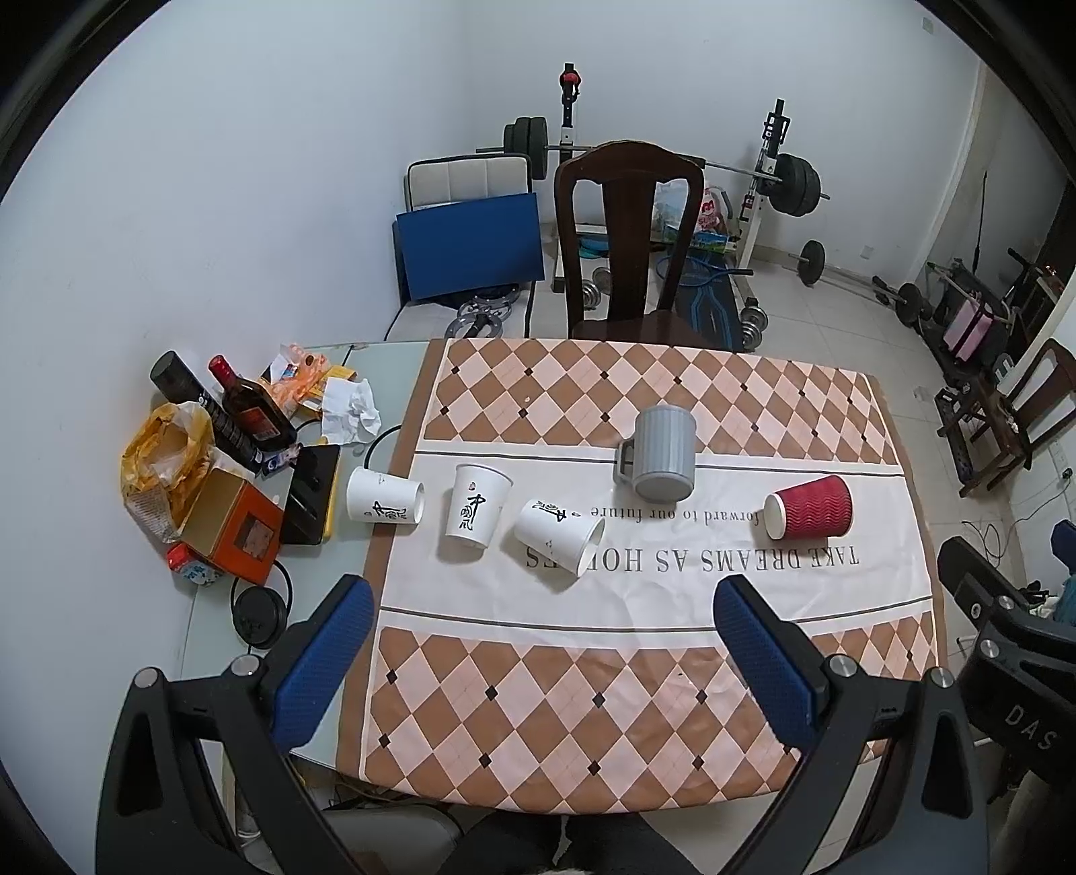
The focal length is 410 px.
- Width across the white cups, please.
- 0.062 m
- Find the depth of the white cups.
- 0.465 m
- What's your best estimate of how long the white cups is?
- 0.090 m
